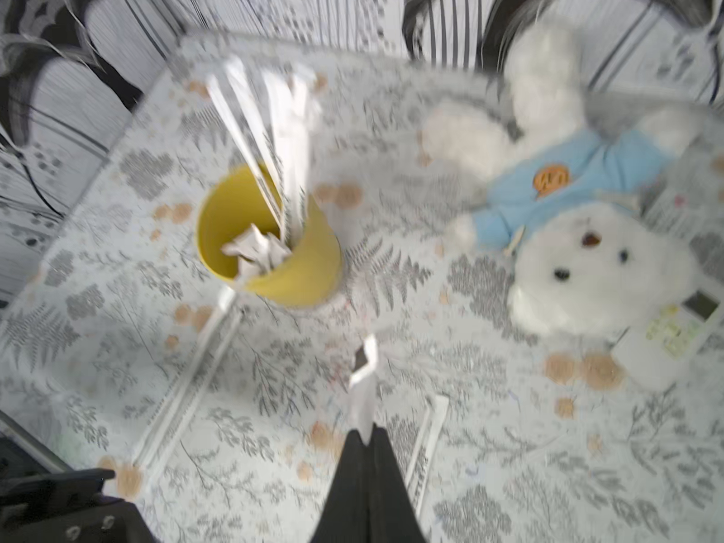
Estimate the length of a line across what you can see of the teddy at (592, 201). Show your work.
Physical size ≈ 25.3 cm
Edge pixels: (511, 98), (672, 302)
Size in pixels = √((672 - 511)² + (302 - 98)²) = 260 px
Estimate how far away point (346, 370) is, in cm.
37.8
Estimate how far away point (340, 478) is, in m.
0.07
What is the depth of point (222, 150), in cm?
51.9
